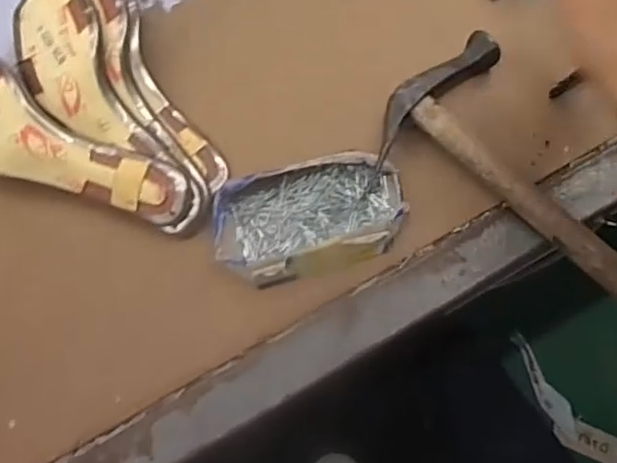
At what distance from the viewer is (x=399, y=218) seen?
1.409ft

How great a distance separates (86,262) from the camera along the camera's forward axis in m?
0.443

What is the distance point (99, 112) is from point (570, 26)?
0.317 metres

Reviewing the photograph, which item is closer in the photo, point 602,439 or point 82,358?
point 82,358

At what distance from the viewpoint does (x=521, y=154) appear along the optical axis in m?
0.450

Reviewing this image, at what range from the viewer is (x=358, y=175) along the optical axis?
444mm

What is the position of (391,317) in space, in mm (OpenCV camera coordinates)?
(59, 60, 430)

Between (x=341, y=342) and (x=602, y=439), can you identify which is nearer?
(x=341, y=342)

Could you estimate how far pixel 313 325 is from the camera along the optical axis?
430mm

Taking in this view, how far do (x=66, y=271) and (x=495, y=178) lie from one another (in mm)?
316

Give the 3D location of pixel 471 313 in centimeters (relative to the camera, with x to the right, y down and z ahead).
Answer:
(18.1, 9.1, 67.4)

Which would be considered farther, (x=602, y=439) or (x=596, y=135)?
(x=602, y=439)

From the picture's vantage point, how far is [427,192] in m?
0.449

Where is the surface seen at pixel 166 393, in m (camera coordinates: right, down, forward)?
(-0.097, 0.110, 0.418)

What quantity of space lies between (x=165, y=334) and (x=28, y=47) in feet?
0.787

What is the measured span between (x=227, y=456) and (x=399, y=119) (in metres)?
0.456

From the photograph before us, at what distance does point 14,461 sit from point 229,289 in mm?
180

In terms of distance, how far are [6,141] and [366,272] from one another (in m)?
0.274

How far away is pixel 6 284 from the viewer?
444mm

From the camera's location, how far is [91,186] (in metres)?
0.442

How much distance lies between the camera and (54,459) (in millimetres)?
411
